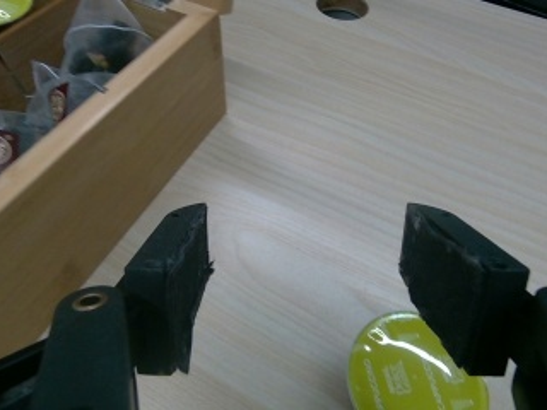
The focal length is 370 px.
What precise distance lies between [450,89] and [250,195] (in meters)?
0.186

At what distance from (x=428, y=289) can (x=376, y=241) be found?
127mm

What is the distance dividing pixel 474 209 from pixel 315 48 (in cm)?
18.0

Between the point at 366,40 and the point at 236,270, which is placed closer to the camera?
the point at 236,270

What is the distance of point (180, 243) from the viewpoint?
0.080 metres

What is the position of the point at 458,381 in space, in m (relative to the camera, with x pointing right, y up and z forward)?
(0.071, -0.068, 0.141)

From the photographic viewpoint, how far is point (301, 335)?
18.2cm

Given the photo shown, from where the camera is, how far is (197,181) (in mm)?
230

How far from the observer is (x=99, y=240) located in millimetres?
188

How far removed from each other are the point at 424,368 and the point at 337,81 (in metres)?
0.217

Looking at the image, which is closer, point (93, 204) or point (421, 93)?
point (93, 204)

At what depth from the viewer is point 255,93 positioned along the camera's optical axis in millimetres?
277

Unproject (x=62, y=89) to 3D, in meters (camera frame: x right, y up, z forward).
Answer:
(-0.093, 0.051, 0.163)

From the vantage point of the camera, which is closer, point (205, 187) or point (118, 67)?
point (118, 67)

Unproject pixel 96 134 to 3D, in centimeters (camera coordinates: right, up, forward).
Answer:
(-7.4, 3.0, 15.5)

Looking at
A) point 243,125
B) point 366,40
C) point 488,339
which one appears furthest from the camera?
point 366,40

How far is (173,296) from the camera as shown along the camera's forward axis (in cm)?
7.2

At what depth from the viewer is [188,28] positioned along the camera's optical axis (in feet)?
0.628

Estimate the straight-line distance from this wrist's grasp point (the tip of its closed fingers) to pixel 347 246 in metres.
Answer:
0.105

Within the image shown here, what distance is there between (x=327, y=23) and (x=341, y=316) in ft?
0.865

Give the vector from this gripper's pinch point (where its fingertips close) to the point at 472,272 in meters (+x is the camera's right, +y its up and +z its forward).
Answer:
(0.030, -0.007, -0.041)

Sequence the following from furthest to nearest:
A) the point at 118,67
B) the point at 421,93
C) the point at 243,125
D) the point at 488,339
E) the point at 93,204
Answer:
the point at 421,93 > the point at 243,125 > the point at 118,67 > the point at 93,204 > the point at 488,339

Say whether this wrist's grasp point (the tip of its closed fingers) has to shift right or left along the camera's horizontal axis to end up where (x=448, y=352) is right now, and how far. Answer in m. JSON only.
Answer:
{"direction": "right", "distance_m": 0.029}

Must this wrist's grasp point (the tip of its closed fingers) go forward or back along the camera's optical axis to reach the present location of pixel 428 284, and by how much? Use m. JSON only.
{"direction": "back", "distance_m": 0.024}

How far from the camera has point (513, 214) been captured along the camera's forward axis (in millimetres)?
228

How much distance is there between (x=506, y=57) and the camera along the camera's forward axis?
31.8cm

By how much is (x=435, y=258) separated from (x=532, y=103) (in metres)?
0.276
